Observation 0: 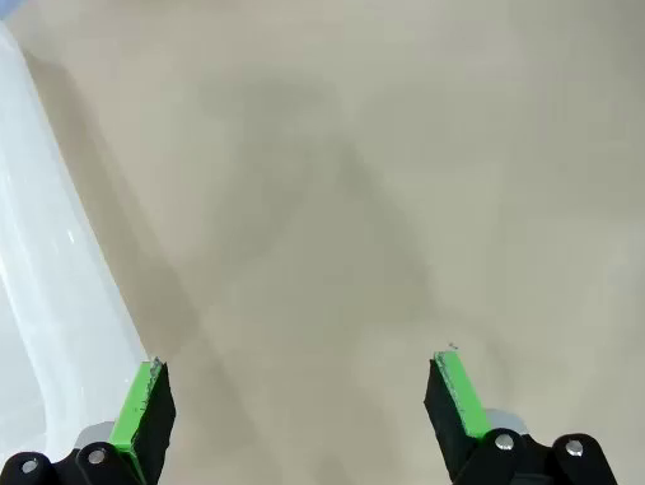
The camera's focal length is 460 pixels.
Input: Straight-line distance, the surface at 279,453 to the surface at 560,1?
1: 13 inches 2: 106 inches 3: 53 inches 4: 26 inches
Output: 1
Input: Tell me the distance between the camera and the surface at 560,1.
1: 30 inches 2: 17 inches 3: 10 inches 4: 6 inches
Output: 3
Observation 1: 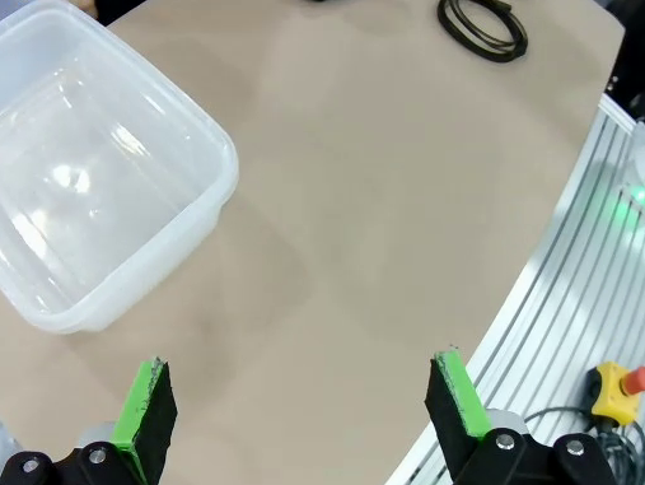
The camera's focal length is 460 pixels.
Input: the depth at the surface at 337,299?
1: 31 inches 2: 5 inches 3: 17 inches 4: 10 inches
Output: 3
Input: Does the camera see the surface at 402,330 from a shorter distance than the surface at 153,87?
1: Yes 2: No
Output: 2
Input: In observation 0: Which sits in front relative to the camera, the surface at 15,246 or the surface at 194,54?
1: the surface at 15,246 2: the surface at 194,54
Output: 1
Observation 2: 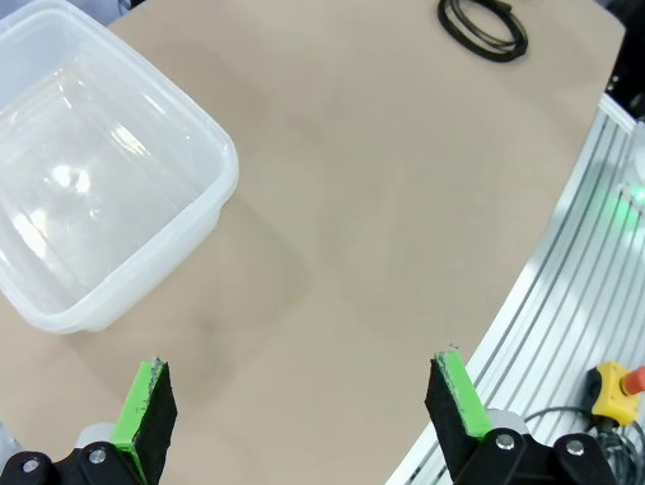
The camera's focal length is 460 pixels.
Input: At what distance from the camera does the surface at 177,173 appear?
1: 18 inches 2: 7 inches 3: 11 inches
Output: 1
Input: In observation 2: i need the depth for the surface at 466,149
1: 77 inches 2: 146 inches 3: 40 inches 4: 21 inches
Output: 4
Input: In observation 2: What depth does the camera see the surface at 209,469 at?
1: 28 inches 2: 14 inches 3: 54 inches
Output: 2
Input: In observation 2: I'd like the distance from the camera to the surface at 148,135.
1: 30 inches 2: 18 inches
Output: 2
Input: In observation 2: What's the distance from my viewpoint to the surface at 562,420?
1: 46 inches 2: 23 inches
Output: 2
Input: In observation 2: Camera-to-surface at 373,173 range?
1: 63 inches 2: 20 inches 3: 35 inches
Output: 2
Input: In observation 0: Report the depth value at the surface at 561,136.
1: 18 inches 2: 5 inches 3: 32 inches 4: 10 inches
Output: 4
